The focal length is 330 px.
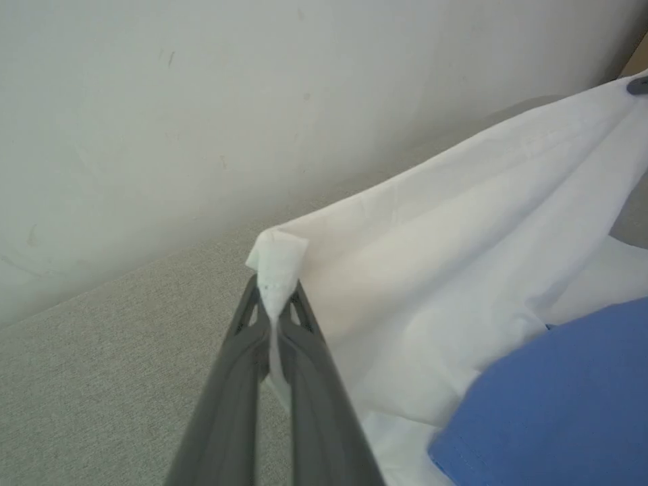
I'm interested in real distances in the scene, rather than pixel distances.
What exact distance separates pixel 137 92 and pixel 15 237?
0.680ft

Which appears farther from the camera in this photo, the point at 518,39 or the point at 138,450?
the point at 518,39

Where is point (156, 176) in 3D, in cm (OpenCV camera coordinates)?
(-19.1, -7.6, 36.1)

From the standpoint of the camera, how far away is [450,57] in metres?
0.488

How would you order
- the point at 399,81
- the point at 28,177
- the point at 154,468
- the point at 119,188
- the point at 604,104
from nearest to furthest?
the point at 154,468, the point at 604,104, the point at 28,177, the point at 119,188, the point at 399,81

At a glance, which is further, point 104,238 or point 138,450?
point 104,238

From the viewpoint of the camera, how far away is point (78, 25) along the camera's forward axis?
230 mm

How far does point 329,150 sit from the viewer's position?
19.01 inches

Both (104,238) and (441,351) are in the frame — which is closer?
(441,351)

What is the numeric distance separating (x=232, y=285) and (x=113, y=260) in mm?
232

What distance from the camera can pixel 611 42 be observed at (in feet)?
2.346

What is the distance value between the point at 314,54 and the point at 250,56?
7.8cm

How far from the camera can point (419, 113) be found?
21.12 inches

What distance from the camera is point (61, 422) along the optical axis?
20.3 centimetres

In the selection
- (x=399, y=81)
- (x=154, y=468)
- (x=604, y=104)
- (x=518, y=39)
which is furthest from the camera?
(x=518, y=39)

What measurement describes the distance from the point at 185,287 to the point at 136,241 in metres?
0.176

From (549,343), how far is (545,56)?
600mm

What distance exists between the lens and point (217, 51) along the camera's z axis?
30.5 cm

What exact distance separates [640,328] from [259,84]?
39.2 cm

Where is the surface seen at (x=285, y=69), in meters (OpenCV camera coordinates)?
(-0.042, -0.192, 0.359)

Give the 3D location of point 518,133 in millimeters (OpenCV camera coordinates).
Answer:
(114, -65, 206)

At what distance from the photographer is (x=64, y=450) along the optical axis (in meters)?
0.191

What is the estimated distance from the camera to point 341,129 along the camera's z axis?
1.536 feet
